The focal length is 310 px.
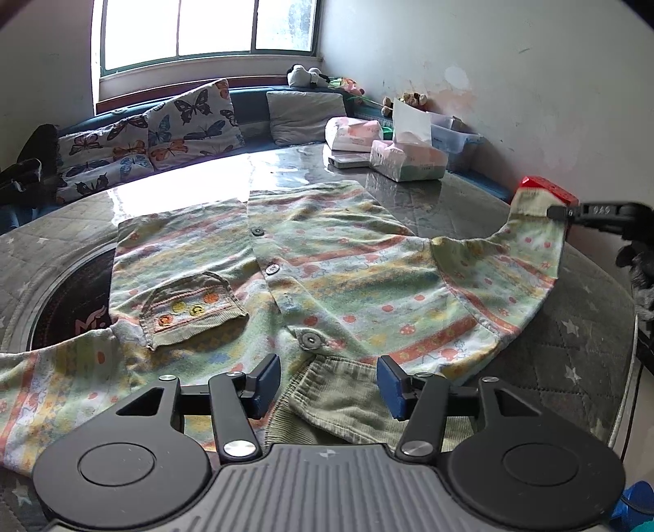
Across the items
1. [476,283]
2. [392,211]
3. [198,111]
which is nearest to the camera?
[476,283]

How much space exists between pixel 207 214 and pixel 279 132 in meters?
1.731

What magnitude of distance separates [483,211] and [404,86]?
6.584 ft

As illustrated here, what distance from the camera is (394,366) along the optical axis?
11.7cm

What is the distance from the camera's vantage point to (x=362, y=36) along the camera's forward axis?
6.308 feet

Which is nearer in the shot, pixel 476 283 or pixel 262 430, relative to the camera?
pixel 262 430

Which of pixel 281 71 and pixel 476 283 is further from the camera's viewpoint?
pixel 281 71

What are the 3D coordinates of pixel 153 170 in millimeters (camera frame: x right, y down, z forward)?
(-960, -643, 1371)

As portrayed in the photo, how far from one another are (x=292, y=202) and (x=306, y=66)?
2.902m

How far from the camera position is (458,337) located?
221mm

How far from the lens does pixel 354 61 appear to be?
2128mm

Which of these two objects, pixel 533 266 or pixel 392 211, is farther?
pixel 392 211

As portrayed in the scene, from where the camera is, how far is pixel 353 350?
19.8cm

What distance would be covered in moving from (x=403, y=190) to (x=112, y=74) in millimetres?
2587

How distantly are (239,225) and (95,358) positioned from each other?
0.211 meters

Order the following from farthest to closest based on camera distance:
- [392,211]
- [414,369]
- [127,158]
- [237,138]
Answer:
[237,138], [127,158], [392,211], [414,369]

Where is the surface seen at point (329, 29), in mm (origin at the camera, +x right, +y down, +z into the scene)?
(-3, -2513, 2160)

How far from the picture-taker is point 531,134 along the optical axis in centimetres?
127.9

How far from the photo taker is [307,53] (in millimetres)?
2379

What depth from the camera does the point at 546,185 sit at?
43.90 inches

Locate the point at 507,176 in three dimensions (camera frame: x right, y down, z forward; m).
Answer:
(1.075, -0.668, 1.518)

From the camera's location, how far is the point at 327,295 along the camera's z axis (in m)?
0.247

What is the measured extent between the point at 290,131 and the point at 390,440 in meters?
2.004
